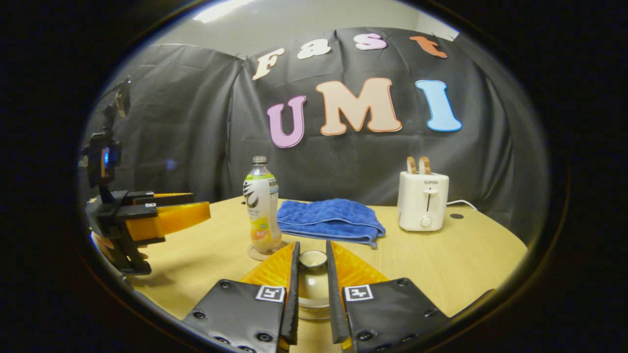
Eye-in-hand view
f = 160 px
gripper opening for the bottle = 2.1 in
3D distance between the bottle at [260, 188] and the blue towel at [334, 219] = 9.3 in
deeper of the blue towel and the bottle = The blue towel
